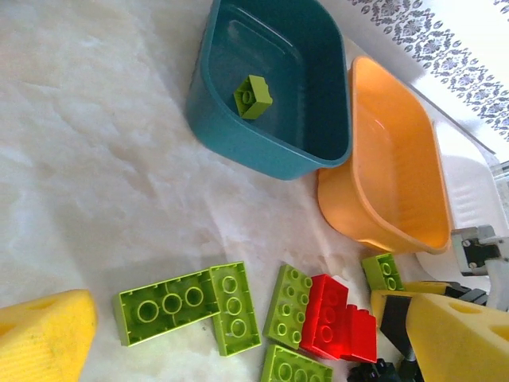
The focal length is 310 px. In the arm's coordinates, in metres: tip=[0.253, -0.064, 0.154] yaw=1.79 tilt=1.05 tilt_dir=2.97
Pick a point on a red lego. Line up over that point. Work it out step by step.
Red lego: pixel (322, 330)
Where the gripper would land: (132, 329)
Error right in the image ~ 0.152 m
Error up in the image ~ 0.006 m
Image right, in the arm's axes = (cos(yaw), sin(yaw)) = (cos(1.79), sin(1.79)) = (-0.217, 0.976)
Image up, in the arm's axes = (-sin(yaw), cos(yaw)) = (-0.976, -0.217)
Move = error right * image right + error up * image up = 0.152 * (-0.217, 0.976) + 0.006 * (-0.976, -0.217) = (-0.039, 0.147) m
Goal = tip + move = (0.253, -0.064) + (-0.039, 0.147) = (0.214, 0.083) m
Length of the move = sqrt((-0.039)**2 + 0.147**2) = 0.152 m
Lined up before moving (within 0.02 m)? 0.152 >= 0.02, so no
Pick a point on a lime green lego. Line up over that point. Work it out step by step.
Lime green lego: pixel (253, 99)
Where the gripper would land: (132, 329)
Error right in the image ~ 0.075 m
Error up in the image ~ 0.212 m
Image right, in the arm's axes = (cos(yaw), sin(yaw)) = (cos(1.79), sin(1.79)) = (-0.217, 0.976)
Image up, in the arm's axes = (-sin(yaw), cos(yaw)) = (-0.976, -0.217)
Move = error right * image right + error up * image up = 0.075 * (-0.217, 0.976) + 0.212 * (-0.976, -0.217) = (-0.223, 0.027) m
Goal = tip + move = (0.253, -0.064) + (-0.223, 0.027) = (0.030, -0.037) m
Length of the move = sqrt((-0.223)**2 + 0.027**2) = 0.225 m
Lined up before moving (within 0.02 m)? 0.225 >= 0.02, so no
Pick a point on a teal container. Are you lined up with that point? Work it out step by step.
Teal container: pixel (283, 41)
Where the gripper would land: (132, 329)
Error right in the image ~ 0.133 m
Error up in the image ~ 0.358 m
Image right, in the arm's axes = (cos(yaw), sin(yaw)) = (cos(1.79), sin(1.79)) = (-0.217, 0.976)
Image up, in the arm's axes = (-sin(yaw), cos(yaw)) = (-0.976, -0.217)
Move = error right * image right + error up * image up = 0.133 * (-0.217, 0.976) + 0.358 * (-0.976, -0.217) = (-0.378, 0.052) m
Goal = tip + move = (0.253, -0.064) + (-0.378, 0.052) = (-0.125, -0.012) m
Length of the move = sqrt((-0.378)**2 + 0.052**2) = 0.382 m
Lined up (within 0.02 m)? 0.382 >= 0.02, so no
